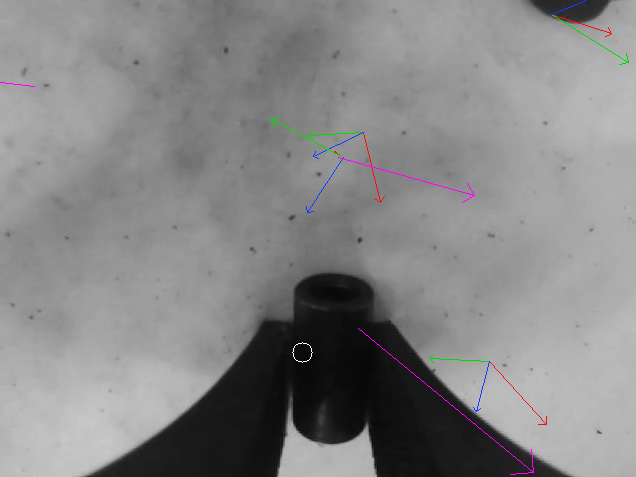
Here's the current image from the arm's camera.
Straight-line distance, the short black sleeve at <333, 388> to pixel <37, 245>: 68 millimeters.
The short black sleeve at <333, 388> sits 105 millimeters from the camera.
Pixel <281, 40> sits 95 millimeters from the camera.
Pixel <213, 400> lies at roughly 80 millimeters from the camera.
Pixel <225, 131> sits 99 millimeters from the camera.
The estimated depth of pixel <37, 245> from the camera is 102 millimeters.
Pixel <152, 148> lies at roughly 99 millimeters from the camera.
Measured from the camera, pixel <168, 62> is 94 millimeters away.
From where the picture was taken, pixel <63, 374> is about 113 millimeters away.
